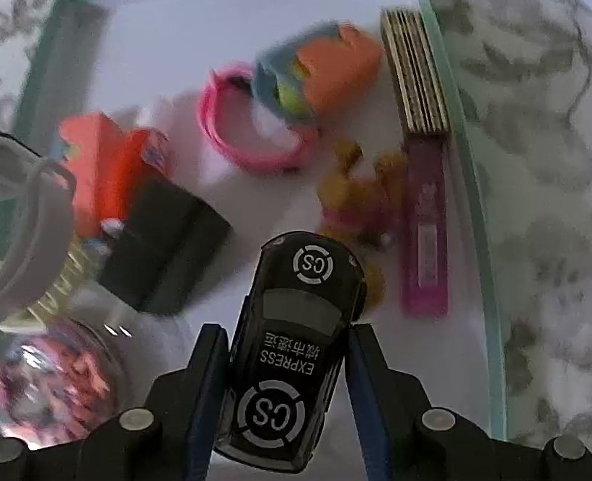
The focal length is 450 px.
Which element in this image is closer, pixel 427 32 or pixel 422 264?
pixel 422 264

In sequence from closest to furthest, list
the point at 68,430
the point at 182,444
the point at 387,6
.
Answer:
the point at 182,444 → the point at 68,430 → the point at 387,6

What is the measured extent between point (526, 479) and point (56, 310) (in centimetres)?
17.4

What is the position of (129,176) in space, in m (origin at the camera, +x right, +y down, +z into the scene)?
(-0.076, -0.029, 0.192)

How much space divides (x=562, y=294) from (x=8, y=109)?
0.351 meters

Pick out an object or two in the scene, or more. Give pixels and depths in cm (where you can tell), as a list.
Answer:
- shallow white tray (486, 288): 16.7 cm
- black toy car (288, 352): 11.5 cm
- pink band (255, 134)
- tan ruler (413, 71): 20.3 cm
- magenta strip (425, 245): 18.4 cm
- clear globe (54, 378)

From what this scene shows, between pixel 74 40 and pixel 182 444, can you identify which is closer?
pixel 182 444

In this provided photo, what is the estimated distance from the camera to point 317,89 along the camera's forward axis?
0.170 meters

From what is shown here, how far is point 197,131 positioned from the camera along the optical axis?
8.77 inches

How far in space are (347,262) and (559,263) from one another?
0.413ft

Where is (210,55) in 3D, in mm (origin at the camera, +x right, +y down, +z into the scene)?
(-49, -106, 236)

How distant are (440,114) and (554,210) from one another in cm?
7.6

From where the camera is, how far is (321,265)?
128 millimetres

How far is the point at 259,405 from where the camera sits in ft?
0.370

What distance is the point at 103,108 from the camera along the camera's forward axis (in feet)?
0.772

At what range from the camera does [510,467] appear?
0.235 feet

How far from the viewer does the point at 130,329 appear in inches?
7.78

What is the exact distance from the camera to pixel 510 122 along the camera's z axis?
8.26 inches
